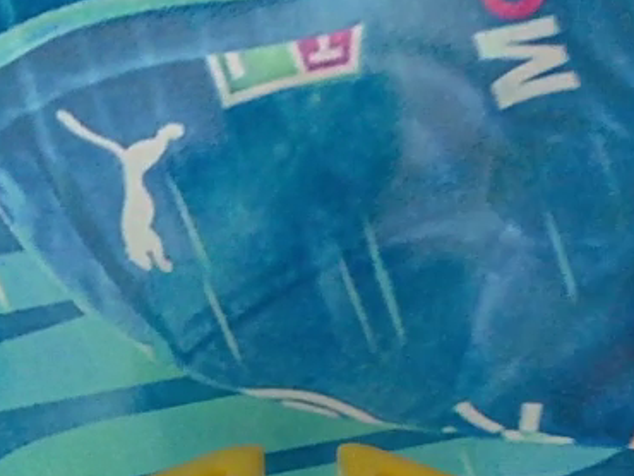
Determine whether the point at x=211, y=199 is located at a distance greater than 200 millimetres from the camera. No
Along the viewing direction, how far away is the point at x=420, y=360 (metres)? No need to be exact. It's 0.10 metres away.
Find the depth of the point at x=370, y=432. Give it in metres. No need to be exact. That's 0.11 metres.
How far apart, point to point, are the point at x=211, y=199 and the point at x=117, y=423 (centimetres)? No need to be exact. My estimate is 4 centimetres.
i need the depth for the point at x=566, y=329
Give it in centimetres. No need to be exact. I'd estimate 10 centimetres.
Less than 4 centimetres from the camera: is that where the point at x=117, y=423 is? No
